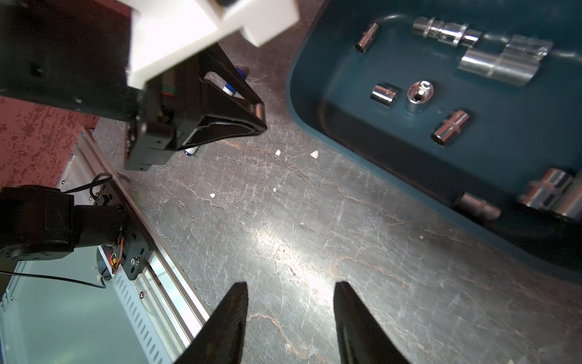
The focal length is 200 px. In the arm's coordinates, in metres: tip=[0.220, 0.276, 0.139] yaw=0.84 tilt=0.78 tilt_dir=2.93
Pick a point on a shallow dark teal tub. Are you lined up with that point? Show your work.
Shallow dark teal tub: at (522, 137)
Spot straight below the gripper: (344, 256)
Error right in the picture ≈ 0.143 m
Error up in the picture ≈ 0.095 m
Picture right, in the arm's axes = (cos(yaw), sin(yaw)) = (cos(0.84), sin(0.84)) = (0.667, 0.745)
Picture up, in the arm's axes = (-sin(yaw), cos(yaw)) = (-0.745, 0.667)
Move = error right × picture right + error up × picture up = 0.143 × (0.667, 0.745) + 0.095 × (-0.745, 0.667) = (0.025, 0.170) m
Target = tip + move = (0.220, 0.276) + (0.025, 0.170) = (0.245, 0.446) m
Length of the move = √(0.025² + 0.170²) = 0.172 m
Lined up (within 0.02 m)? 0.172 ≥ 0.02, so no
